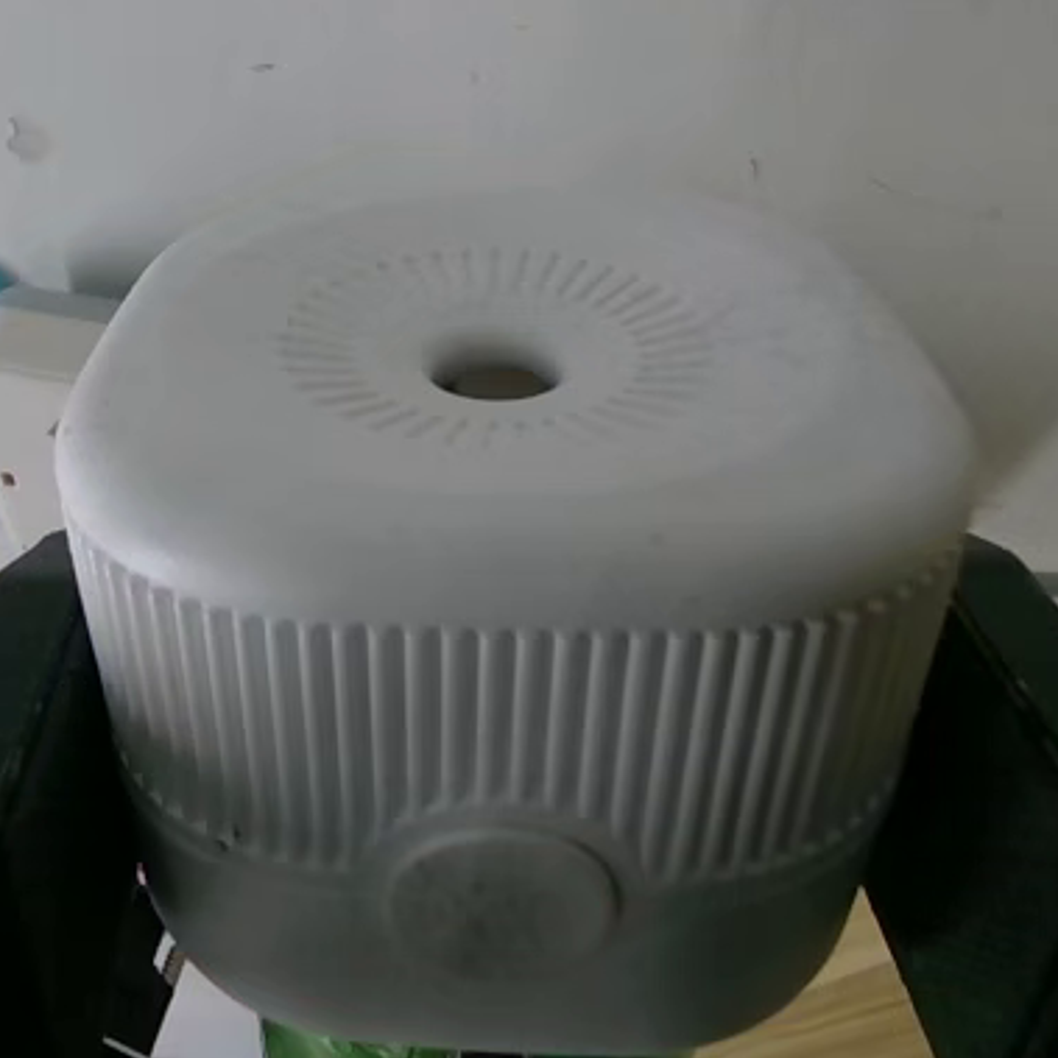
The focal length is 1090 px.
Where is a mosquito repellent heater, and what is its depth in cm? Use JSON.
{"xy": [503, 587], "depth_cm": 5.8}
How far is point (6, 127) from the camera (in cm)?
24.8
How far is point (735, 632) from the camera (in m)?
0.058
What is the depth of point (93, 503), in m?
0.064
